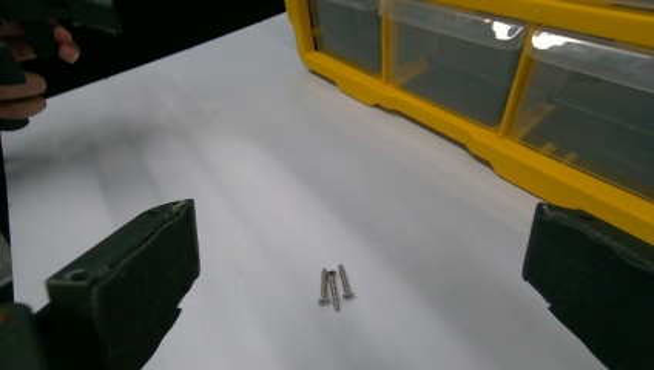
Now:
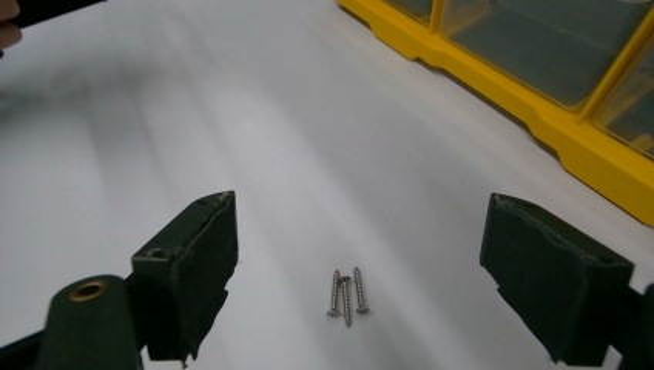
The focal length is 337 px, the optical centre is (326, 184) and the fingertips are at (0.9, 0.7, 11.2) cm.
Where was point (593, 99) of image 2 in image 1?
[504, 119]
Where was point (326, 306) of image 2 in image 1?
[317, 296]
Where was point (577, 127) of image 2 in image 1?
[500, 141]
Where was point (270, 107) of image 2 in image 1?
[257, 150]
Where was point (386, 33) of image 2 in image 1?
[349, 87]
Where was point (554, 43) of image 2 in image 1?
[472, 83]
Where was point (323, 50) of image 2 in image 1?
[298, 104]
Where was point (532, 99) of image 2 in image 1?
[465, 125]
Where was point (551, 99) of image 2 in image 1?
[478, 123]
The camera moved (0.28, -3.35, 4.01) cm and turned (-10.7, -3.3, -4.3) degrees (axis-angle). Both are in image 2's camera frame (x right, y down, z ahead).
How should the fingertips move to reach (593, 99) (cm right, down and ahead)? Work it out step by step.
In image 1: (504, 119)
Lens distortion: small
Without the rotation = (504, 119) rotated by (10.7, 3.3, 4.3) degrees = (547, 63)
Shift in x = 547 - 593 = -46 px
Pixels from centre = 547 - 326 = 221 px
Depth = (focal length · move right - pixels from centre · move ahead) / shift = (337 · 0.28 - 221 · 4.01) / (-46) = (94.36 - 886.21) / (-46) = -791.85 / (-46) = 17.2 cm
Right of the camera ≈ 13.8 cm
Down from the camera ≈ -4.4 cm
From the fingertips = (right, down, depth) - fingertips = (13.8, -4.4, 17.2) - (0.9, 0.7, 11.2) = (12.9, -5.1, 6.0) cm
If I closed now, would that point be between the fingertips? no
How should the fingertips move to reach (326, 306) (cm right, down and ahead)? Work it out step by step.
In image 1: (317, 296)
Lens distortion: small
Without the rotation = (317, 296) rotated by (10.7, 3.3, 4.3) degrees = (331, 229)
Shift in y = 229 - 306 = -77 px
Pixels from centre = 229 - 184 = 45 px
Depth = (focal length · move down - pixels from centre · move ahead) / shift = (337 · (-3.35) - 45 · 4.01) / (-77) = (-1128.95 - 180.45) / (-77) = -1309.4 / (-77) = 17.0 cm
Right of the camera = (x - centre x) · depth / focal length = (326 - 326) · 17.0 / 337 = 0.0 cm
Down from the camera = (y - centre y) · depth / focal length = (306 - 184) · 17.0 / 337 = 6.2 cm
From the fingertips = (right, down, depth) - fingertips = (0.0, 6.2, 17.0) - (0.9, 0.7, 11.2) = (-0.9, 5.5, 5.8) cm
If I closed now, would that point be between the fingertips? no
